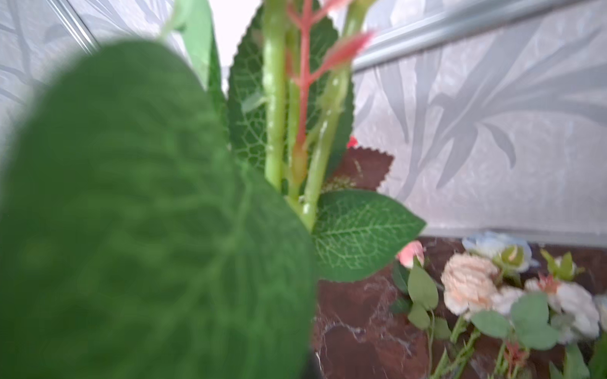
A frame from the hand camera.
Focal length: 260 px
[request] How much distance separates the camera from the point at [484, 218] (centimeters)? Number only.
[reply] 55.5
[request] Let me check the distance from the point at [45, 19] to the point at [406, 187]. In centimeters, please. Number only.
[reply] 93.5
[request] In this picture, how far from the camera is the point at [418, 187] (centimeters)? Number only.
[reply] 57.0
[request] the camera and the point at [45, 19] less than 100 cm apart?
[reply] yes
